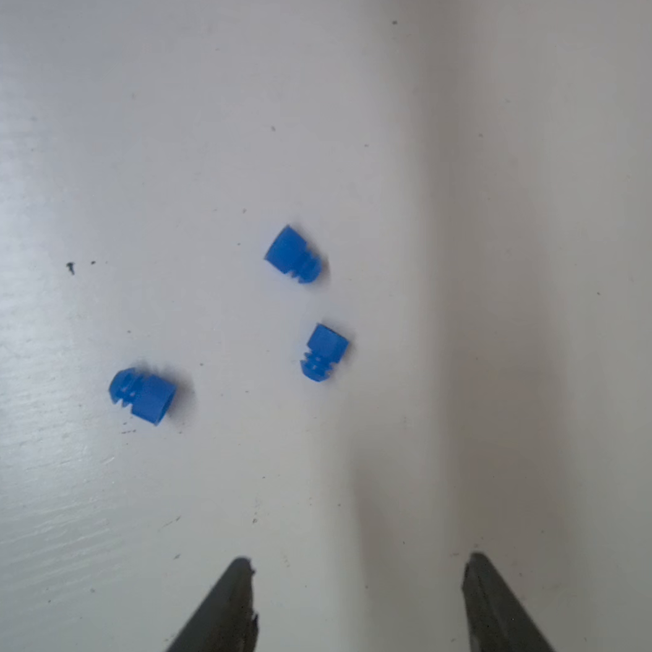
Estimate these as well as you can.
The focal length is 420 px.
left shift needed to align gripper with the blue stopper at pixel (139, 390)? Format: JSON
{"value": true}

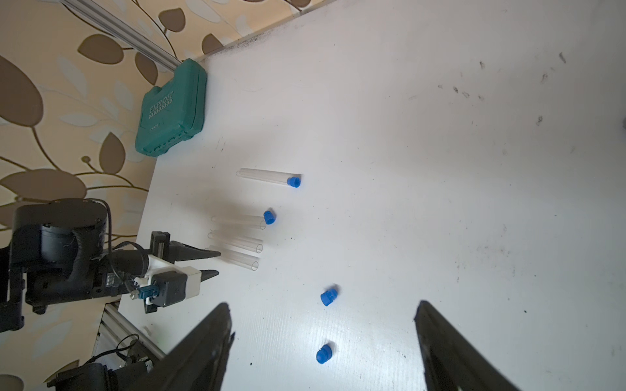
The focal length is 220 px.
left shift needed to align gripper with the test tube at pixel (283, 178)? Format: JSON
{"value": true}

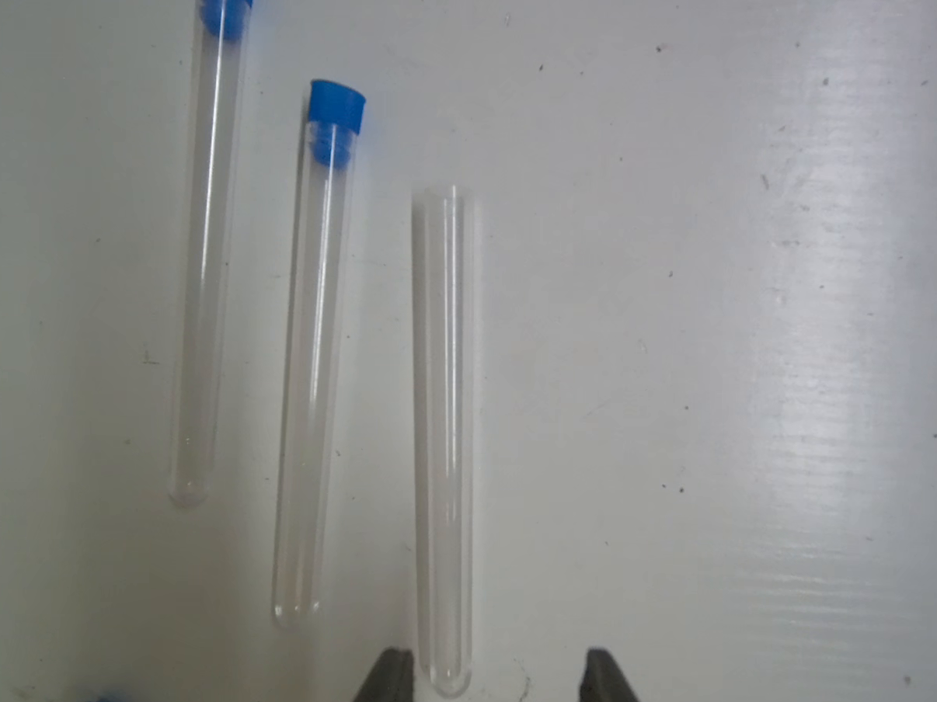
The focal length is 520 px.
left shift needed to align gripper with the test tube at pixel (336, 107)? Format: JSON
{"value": true}

